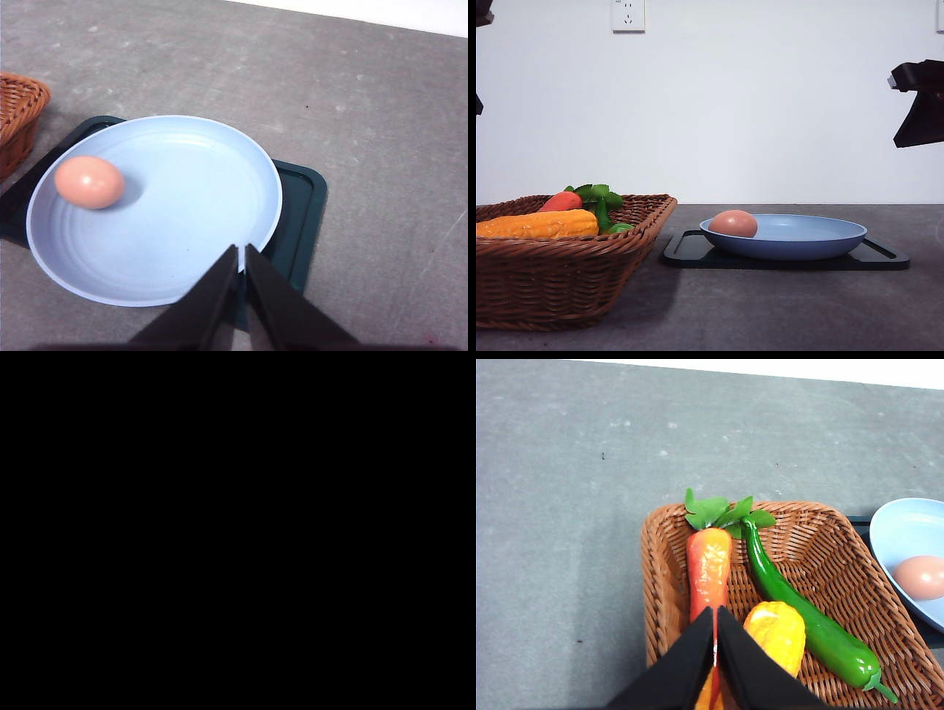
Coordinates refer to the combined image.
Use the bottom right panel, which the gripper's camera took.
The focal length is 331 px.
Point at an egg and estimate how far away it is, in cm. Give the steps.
Pixel: (922, 577)
Endpoints: (918, 556), (918, 598)
Size in pixels = 598 − 556 = 42 px
Physical size ≈ 4.3 cm
Distance = focal length × physical size ÷ size in pixels = 331 × 4.3 ÷ 42 = 33.9 cm
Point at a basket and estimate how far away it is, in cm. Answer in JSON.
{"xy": [663, 586], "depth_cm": 24.3}
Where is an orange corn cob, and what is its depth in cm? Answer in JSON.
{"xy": [776, 632], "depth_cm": 23.7}
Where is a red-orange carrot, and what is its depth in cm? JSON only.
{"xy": [708, 570], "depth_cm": 26.1}
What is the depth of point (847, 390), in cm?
68.9
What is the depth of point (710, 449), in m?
0.483
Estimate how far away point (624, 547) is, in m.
0.342
